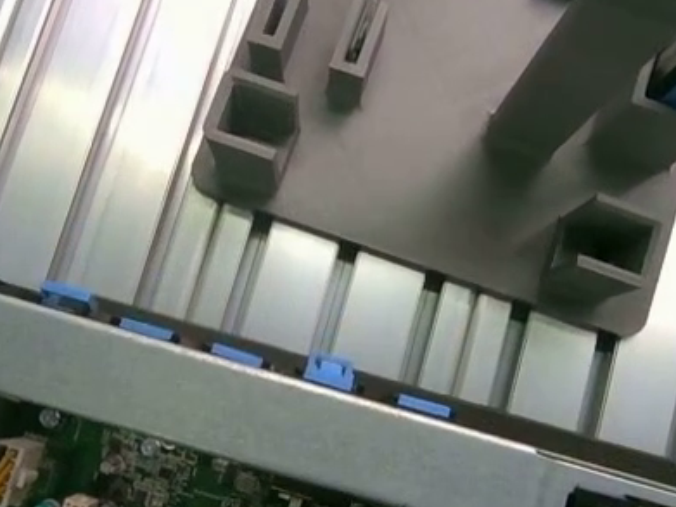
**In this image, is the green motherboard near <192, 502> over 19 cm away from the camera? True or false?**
true

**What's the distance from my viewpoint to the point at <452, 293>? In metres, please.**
It's 0.298 m away.

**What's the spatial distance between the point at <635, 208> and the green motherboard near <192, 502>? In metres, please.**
Somewhere around 0.203 m.

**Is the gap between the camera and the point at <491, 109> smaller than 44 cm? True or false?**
true

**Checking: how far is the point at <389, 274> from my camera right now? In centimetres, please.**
About 29.8 cm from the camera.

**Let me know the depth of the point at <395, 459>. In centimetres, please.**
It's 11.7 cm away.

